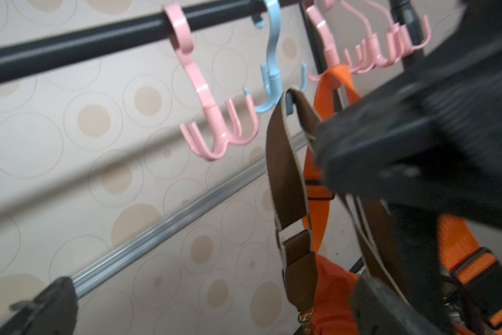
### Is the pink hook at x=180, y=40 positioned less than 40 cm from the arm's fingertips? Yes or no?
yes

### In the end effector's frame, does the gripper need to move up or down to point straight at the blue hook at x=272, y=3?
To aim directly at the blue hook at x=272, y=3, the end effector must shift, in its own frame, up.

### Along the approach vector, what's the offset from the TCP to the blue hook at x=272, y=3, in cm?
19.2 cm in the pointing direction.

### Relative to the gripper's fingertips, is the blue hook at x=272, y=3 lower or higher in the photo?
The blue hook at x=272, y=3 is higher in the photo.

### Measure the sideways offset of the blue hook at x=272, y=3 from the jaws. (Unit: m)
Roughly 0.046 m to the right.

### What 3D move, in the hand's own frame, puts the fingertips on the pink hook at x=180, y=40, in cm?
Move 2.6 cm to the left, 5.2 cm up and 14.5 cm forward.

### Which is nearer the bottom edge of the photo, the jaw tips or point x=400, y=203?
The jaw tips are nearer the bottom of the photo than point x=400, y=203.

